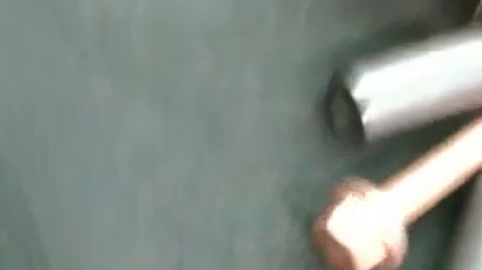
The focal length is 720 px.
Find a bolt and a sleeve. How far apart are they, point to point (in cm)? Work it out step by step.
Bolt: pixel (437, 178), depth ≈ 15.4 cm
Sleeve: pixel (428, 85), depth ≈ 15.6 cm
Difference across the image ≈ 2.0 cm
Depth difference = 15.6 - 15.4 = 0.2 cm
Distance = √(difference across the image² + depth difference²) = √(2.0² + 0.2²) = 2.0 cm
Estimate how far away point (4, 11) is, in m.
0.163
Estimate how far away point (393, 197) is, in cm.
15.2
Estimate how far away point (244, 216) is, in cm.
16.0
